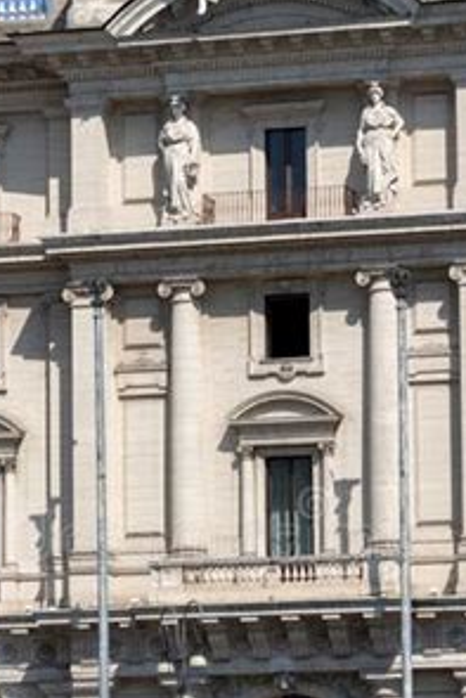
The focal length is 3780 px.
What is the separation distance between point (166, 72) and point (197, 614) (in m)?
11.2

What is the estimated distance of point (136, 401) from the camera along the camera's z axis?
77593 mm

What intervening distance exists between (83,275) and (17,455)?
4261 mm

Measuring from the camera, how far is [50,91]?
3135 inches

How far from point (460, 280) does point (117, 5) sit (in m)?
9.73

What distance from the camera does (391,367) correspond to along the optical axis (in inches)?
2990

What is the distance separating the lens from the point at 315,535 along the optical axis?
7629cm

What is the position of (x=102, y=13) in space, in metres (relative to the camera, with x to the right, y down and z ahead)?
(-2.71, -6.99, 79.15)

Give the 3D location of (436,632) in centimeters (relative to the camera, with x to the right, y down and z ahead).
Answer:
(400, 557, 7414)

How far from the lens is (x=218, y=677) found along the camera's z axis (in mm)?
75526

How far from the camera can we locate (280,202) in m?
77.7

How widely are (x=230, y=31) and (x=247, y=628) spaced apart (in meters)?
12.2

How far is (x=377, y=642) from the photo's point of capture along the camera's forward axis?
74380 millimetres

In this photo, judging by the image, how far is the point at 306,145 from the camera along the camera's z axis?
7753cm

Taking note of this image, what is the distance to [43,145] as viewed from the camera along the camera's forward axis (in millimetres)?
79902

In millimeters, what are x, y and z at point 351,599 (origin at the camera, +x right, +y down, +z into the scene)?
(2332, 4938, 74418)

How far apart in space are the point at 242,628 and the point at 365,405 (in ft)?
17.2

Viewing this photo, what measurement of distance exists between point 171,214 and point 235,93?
279 centimetres
